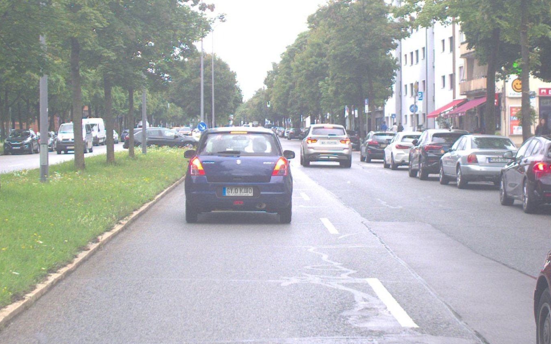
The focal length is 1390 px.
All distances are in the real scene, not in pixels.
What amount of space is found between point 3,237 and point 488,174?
21335 mm

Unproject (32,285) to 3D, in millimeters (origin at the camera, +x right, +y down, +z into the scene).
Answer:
(-2029, 946, 11589)

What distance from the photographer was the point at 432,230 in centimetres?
2021

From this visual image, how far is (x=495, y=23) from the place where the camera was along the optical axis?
160 feet

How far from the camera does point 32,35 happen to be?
23.6m

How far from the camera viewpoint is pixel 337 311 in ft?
37.5

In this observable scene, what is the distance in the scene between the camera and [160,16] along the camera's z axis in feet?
137

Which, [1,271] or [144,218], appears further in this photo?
[144,218]

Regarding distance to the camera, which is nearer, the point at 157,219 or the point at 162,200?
the point at 157,219

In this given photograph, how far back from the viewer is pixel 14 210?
800 inches

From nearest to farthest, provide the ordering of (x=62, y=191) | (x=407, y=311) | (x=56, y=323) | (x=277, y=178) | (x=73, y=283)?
(x=56, y=323) < (x=407, y=311) < (x=73, y=283) < (x=277, y=178) < (x=62, y=191)

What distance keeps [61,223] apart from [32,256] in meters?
4.15

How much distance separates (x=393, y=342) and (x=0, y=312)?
2873 millimetres

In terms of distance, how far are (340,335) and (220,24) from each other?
3236 cm

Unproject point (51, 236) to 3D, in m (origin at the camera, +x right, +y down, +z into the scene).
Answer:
(-2.50, 0.72, 15.48)

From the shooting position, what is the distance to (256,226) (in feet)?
67.9

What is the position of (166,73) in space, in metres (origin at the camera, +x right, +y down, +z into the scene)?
(-3.96, -3.53, 50.34)

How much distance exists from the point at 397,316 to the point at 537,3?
31381 millimetres

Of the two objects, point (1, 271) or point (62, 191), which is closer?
point (1, 271)

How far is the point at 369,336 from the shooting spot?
998 cm

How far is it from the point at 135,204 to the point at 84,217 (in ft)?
11.5

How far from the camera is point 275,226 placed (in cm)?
2076

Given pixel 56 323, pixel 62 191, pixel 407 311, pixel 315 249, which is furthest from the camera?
pixel 62 191
